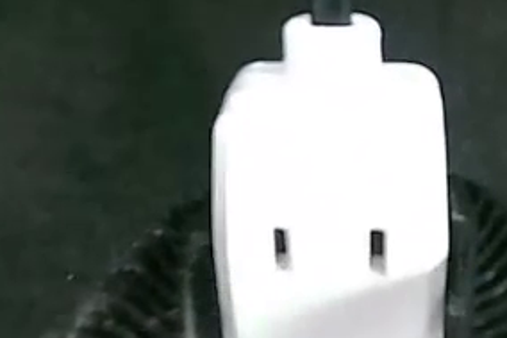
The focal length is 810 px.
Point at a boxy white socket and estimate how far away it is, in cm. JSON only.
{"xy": [331, 135], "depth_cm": 10.4}
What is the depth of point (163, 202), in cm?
14.4
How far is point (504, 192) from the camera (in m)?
0.16
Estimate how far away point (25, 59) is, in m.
0.13
